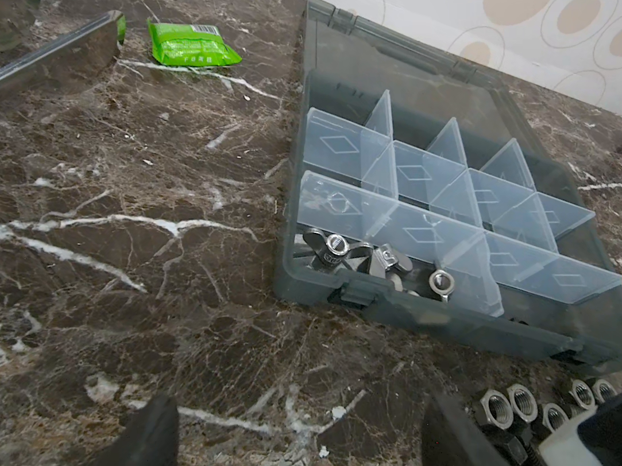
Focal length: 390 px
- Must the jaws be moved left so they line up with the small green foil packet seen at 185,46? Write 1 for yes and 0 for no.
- 1
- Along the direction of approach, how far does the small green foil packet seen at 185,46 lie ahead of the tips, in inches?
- roughly 12.6 in
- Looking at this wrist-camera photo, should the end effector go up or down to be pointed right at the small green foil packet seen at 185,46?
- up
